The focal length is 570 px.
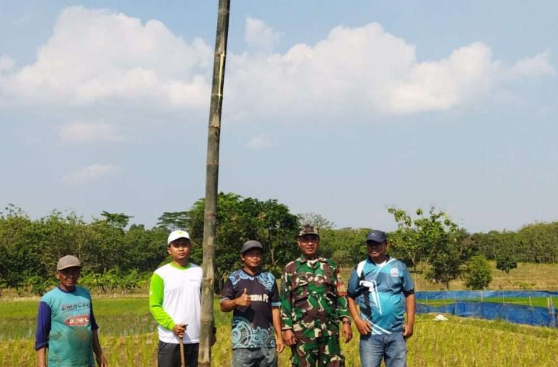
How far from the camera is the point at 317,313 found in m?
5.28

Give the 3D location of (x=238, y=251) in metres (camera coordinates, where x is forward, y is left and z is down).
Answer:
(41.88, 3.00, 4.93)

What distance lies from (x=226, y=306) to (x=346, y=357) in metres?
7.22

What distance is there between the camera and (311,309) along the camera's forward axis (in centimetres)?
529

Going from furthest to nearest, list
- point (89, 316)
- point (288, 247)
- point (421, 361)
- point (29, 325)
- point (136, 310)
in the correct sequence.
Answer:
point (288, 247)
point (136, 310)
point (29, 325)
point (421, 361)
point (89, 316)

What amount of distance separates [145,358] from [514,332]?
374 inches

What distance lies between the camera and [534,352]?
11743 mm

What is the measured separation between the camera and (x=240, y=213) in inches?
1576

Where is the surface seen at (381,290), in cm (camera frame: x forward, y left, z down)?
(548, -96, 100)

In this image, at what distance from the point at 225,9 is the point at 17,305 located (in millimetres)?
37765

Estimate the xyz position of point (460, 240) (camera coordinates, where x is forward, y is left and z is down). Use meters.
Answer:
(45.01, -13.95, 4.40)

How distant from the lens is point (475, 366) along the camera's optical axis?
10303mm

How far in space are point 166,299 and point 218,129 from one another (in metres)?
1.65

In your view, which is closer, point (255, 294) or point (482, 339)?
point (255, 294)

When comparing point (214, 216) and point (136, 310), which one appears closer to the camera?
point (214, 216)

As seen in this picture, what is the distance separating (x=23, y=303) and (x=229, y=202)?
633 inches

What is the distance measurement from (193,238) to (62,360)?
4490cm

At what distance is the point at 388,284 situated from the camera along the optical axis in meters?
5.48

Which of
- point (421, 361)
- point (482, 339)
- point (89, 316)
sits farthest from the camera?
point (482, 339)

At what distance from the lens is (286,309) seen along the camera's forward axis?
546 cm

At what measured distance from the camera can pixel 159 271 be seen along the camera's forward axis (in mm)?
4967

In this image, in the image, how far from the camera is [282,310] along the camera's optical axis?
556 cm

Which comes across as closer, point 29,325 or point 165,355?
point 165,355
